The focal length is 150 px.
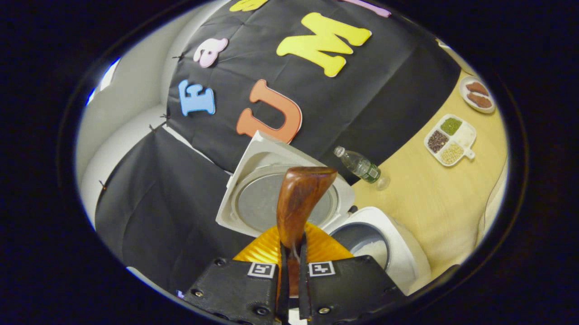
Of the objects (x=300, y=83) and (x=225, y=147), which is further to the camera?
(x=225, y=147)

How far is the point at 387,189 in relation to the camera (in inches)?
15.72

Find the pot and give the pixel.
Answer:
(368, 244)

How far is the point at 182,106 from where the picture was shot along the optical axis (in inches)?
26.08

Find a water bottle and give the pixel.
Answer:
(359, 166)

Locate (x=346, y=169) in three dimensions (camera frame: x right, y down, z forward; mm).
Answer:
(246, 17, 620)

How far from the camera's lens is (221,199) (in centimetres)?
74.3

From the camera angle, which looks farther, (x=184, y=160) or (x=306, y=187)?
(x=184, y=160)

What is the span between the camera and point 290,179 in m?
0.08

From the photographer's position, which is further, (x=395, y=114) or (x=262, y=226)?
(x=395, y=114)

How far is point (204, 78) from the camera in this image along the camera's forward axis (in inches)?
21.05

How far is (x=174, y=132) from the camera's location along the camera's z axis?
0.78 meters

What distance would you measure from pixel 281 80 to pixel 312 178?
59.5cm

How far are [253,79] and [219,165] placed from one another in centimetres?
56.5

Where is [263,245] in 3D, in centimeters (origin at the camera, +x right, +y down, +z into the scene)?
(-2.2, 7.0, 9.5)

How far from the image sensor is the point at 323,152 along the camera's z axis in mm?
612

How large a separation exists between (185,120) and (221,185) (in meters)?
0.54

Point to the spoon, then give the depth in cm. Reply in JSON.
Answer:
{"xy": [301, 198], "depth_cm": 8.3}

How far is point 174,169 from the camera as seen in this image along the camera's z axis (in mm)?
747

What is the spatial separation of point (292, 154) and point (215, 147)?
679 mm

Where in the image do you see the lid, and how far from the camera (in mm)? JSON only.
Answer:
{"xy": [253, 198], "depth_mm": 250}
